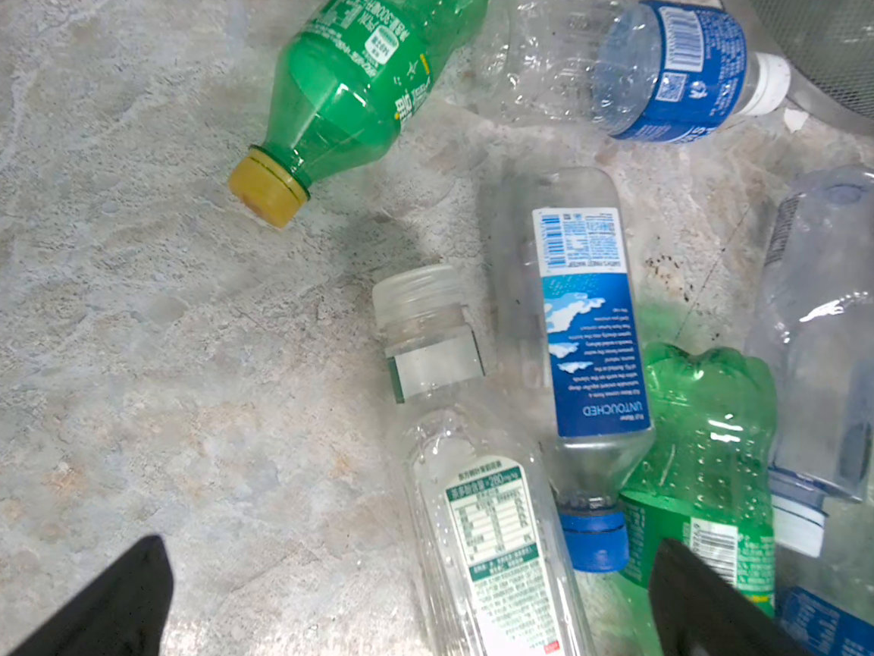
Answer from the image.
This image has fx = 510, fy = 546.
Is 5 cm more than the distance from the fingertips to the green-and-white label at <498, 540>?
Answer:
No.
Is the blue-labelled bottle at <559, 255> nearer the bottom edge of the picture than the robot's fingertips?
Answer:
No.
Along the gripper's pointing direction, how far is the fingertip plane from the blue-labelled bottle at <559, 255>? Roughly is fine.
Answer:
Roughly 13 cm.
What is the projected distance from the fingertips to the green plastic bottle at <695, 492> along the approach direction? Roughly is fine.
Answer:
Roughly 9 cm.
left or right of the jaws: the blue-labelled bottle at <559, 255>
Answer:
Right.
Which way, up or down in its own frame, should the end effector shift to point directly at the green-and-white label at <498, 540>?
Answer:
Down.
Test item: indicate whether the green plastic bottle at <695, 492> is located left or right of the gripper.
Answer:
Right.
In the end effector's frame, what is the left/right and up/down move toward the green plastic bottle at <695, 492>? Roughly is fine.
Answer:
Right by 12 cm / down by 8 cm.
